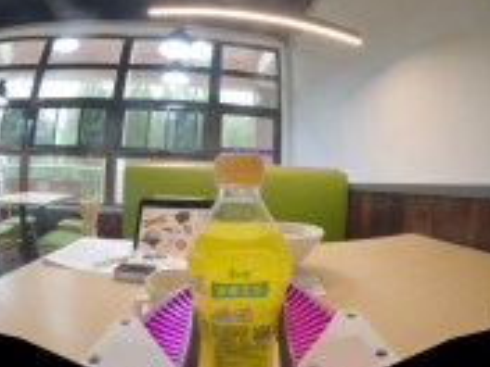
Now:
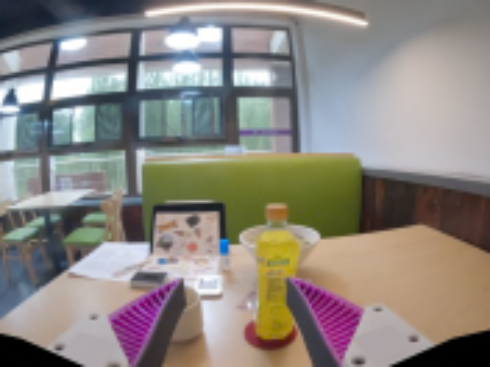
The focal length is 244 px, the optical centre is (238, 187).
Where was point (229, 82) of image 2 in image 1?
[215, 98]
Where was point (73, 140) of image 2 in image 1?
[55, 142]
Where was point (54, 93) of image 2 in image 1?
[42, 91]
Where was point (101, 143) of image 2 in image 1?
[83, 148]
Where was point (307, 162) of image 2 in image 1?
[293, 174]
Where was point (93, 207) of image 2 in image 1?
[69, 212]
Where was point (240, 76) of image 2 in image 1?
[226, 94]
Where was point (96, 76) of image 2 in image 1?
[84, 80]
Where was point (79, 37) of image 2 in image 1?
[73, 38]
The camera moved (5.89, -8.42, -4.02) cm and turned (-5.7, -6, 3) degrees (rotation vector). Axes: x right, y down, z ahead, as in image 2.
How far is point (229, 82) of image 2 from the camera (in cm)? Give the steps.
In image 1: (215, 98)
Lens distortion: too large to triangulate
Depth by eye: about 303.3 cm
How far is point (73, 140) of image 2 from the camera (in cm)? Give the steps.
In image 1: (55, 142)
Lens distortion: too large to triangulate
Depth by eye: about 274.4 cm
